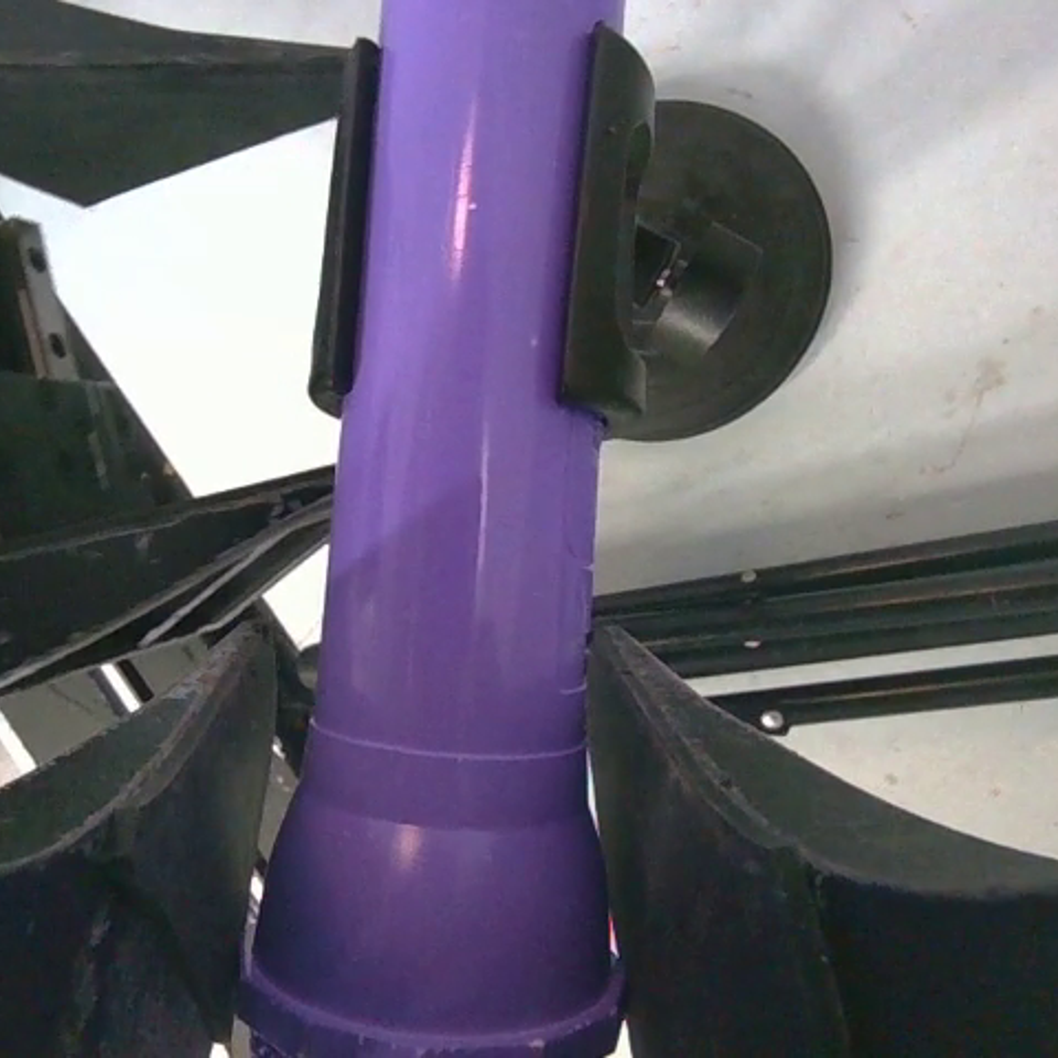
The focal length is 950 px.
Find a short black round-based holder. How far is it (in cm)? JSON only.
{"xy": [730, 210], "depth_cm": 29.8}
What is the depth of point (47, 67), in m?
0.162
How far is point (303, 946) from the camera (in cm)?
11.0
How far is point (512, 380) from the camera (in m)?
0.109
